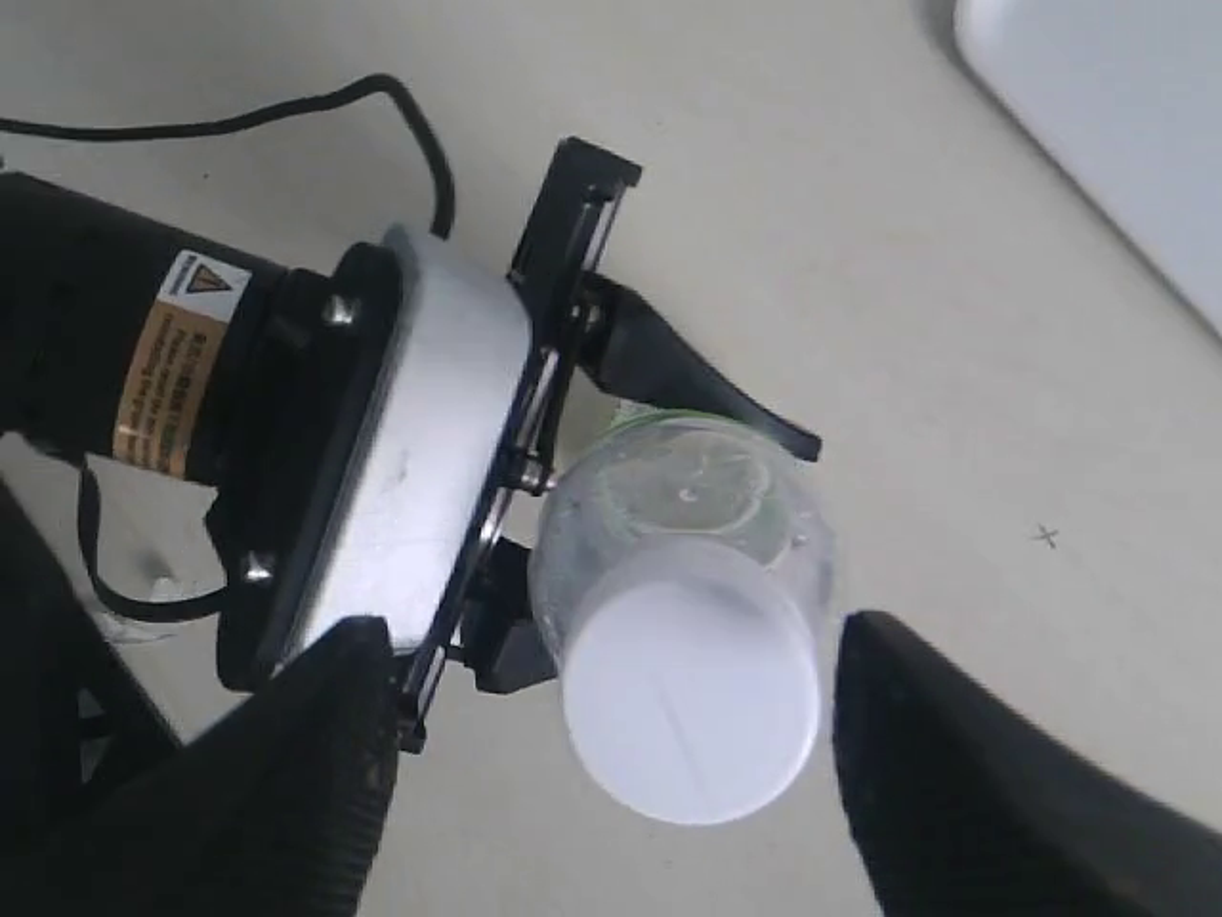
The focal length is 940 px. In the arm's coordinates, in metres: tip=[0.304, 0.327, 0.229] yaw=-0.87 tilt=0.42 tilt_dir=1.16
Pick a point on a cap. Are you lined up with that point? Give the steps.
Cap: at (690, 673)
Going straight down, the gripper lands at: (641, 652)
Offset right in the picture: about 0.007 m
Offset up in the picture: about -0.002 m
Picture right, in the arm's axes = (cos(yaw), sin(yaw)) = (cos(-0.87), sin(-0.87)) = (0.645, -0.764)
Picture up, in the arm's axes = (-sin(yaw), cos(yaw)) = (0.764, 0.645)
Move = offset right * picture right + offset up * picture up = 0.007 * (0.645, -0.764) + (-0.002) * (0.764, 0.645) = (0.003, -0.007) m
Goal = tip + move = (0.304, 0.327) + (0.003, -0.007) = (0.307, 0.320) m
Distance to move = sqrt(0.003^2 + (-0.007)^2) = 0.008 m
Lined up (within 0.02 m)? 0.008 < 0.02, so yes
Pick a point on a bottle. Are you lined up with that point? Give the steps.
Bottle: at (680, 562)
Going straight down, the gripper lands at: (641, 652)
Offset right in the picture: about 0.005 m
Offset up in the picture: about 0.013 m
Picture right, in the arm's axes = (cos(yaw), sin(yaw)) = (cos(-0.87), sin(-0.87)) = (0.645, -0.764)
Picture up, in the arm's axes = (-sin(yaw), cos(yaw)) = (0.764, 0.645)
Move = offset right * picture right + offset up * picture up = 0.005 * (0.645, -0.764) + 0.013 * (0.764, 0.645) = (0.013, 0.005) m
Goal = tip + move = (0.304, 0.327) + (0.013, 0.005) = (0.317, 0.332) m
Distance to move = sqrt(0.013^2 + 0.005^2) = 0.014 m
Lined up (within 0.02 m)? 0.014 < 0.02, so yes
